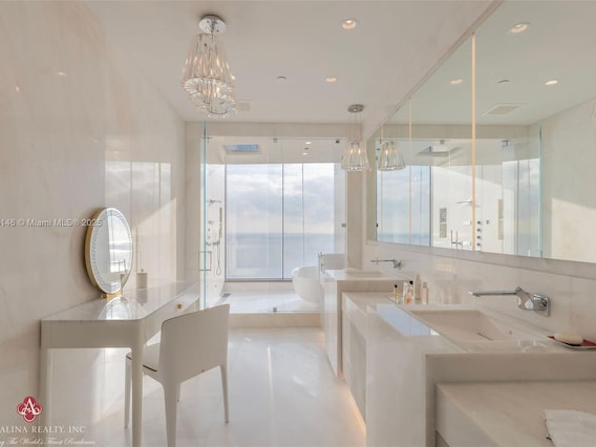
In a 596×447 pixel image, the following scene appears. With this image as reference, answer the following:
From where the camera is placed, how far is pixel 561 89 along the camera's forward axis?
1139 millimetres

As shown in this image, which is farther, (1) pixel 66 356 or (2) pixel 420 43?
(2) pixel 420 43

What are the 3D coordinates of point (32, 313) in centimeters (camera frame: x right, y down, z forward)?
(-129, 44, 161)

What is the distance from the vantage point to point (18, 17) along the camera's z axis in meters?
1.53

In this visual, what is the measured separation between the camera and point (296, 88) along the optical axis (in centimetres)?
313

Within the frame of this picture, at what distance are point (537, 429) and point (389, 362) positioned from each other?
0.64m

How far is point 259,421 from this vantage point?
2.17 meters

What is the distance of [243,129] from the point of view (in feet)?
13.8

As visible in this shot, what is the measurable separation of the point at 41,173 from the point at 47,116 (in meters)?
0.30

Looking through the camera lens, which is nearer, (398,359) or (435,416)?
(435,416)

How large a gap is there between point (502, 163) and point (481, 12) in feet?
2.54

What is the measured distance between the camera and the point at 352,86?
308cm

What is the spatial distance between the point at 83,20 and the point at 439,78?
87.7 inches

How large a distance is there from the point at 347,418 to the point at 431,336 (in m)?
1.39

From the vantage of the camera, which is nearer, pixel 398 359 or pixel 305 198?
pixel 398 359

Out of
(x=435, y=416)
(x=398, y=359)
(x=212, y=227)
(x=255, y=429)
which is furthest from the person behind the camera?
(x=212, y=227)

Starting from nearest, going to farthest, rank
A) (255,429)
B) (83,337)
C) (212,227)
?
(83,337)
(255,429)
(212,227)

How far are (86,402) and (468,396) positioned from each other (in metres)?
2.24

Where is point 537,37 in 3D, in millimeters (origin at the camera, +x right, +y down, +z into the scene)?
(928, -720, 1250)

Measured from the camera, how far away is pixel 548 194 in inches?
47.3

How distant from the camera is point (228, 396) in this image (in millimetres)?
2303

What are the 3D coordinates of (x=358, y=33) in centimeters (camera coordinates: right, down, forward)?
(42, -131, 224)

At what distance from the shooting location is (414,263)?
2466 millimetres
